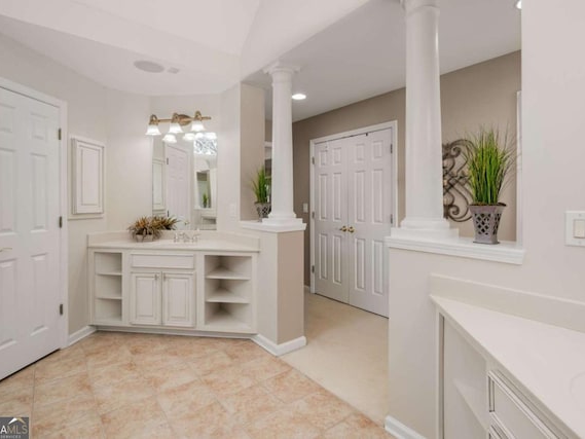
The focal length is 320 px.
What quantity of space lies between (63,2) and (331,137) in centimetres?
281

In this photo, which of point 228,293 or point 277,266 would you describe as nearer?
point 277,266

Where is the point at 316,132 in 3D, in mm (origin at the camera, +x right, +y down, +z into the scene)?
(319, -1181, 4270)

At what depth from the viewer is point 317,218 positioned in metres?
4.32

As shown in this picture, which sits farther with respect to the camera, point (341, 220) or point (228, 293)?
point (341, 220)

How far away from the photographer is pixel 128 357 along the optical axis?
2.52 meters

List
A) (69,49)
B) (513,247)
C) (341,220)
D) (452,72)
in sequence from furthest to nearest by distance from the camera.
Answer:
(341,220) > (452,72) > (69,49) > (513,247)

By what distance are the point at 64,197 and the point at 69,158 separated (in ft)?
1.14

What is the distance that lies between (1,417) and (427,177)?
2.71 metres

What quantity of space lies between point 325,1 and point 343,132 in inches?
74.7

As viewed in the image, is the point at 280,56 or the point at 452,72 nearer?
the point at 280,56

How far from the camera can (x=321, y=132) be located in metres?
4.19

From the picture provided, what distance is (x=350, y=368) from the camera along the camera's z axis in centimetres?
236

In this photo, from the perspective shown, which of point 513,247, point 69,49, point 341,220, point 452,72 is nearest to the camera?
point 513,247

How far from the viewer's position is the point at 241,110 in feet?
9.70

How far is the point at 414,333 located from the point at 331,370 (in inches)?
36.8

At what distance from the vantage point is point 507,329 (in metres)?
1.12

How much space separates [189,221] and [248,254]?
0.99 m

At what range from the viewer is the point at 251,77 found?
286 cm

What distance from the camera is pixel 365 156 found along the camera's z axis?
143 inches

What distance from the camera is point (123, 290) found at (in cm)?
290

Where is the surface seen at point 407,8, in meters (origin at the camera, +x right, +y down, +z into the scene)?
(0.61, -1.12, 1.69)

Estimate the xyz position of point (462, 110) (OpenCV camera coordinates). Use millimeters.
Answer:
(1506, -969, 2813)
